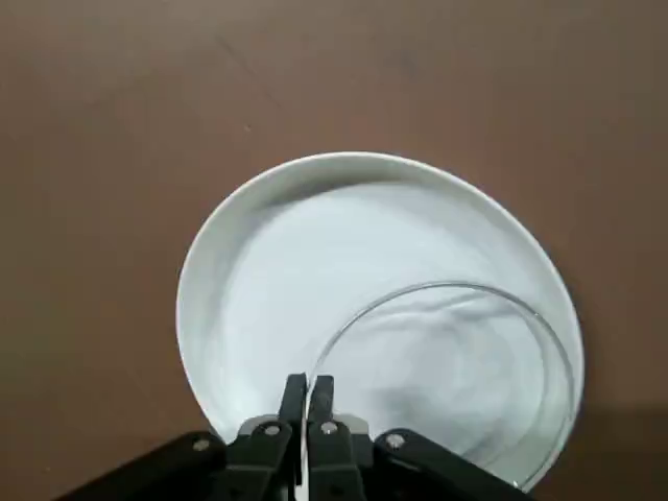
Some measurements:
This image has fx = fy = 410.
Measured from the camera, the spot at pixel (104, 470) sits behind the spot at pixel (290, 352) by 7.5 centimeters.
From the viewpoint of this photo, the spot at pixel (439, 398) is 19.4 centimeters away.
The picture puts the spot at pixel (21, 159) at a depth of 23.6 centimeters.
